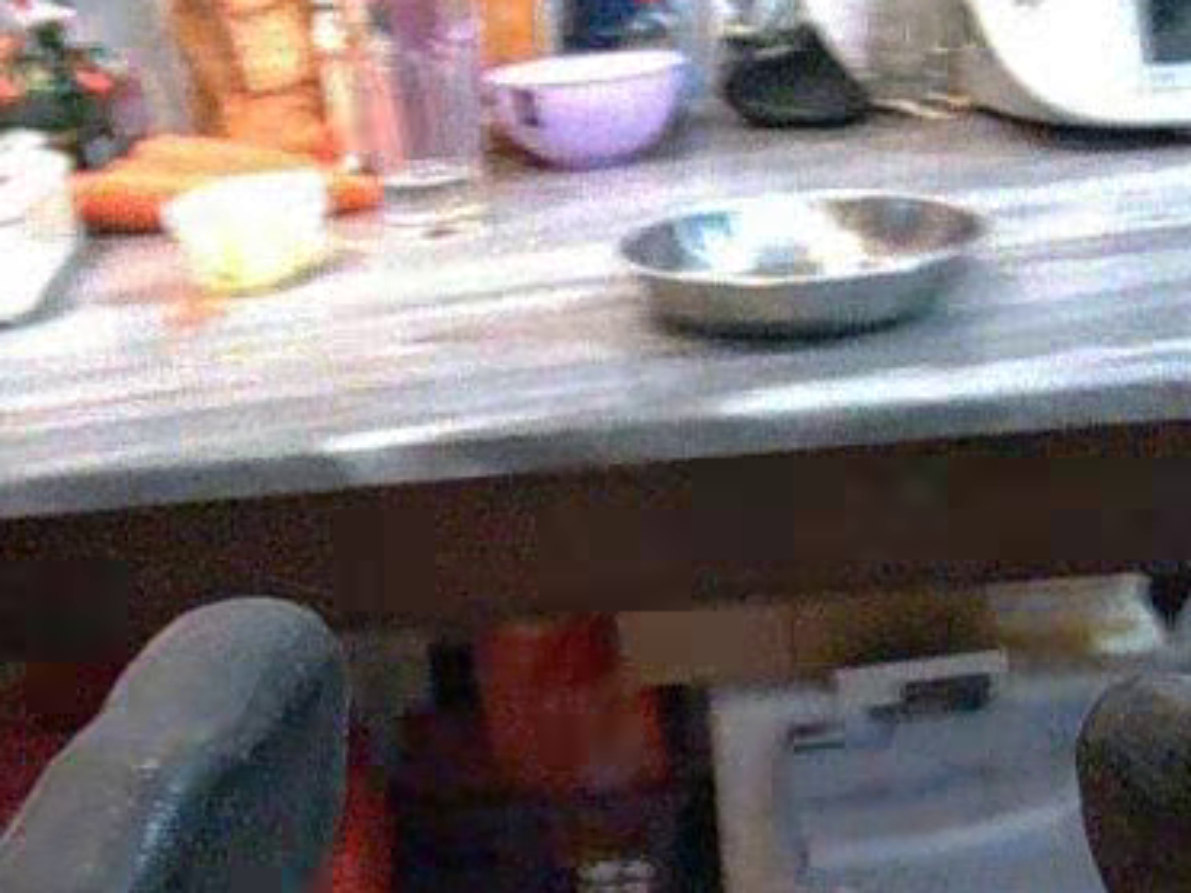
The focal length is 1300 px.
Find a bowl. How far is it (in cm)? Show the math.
Pixel: (744, 244)
Edge pixels: (629, 264), (965, 264)
Apparent size = 965 − 629 = 336 px
Real size ≈ 14.2 cm
Distance = focal length × real size / apparent size = 1300 × 14.2 / 336 = 54.9 cm
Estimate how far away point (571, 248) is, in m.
0.686
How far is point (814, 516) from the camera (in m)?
0.475
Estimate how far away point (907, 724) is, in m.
1.048
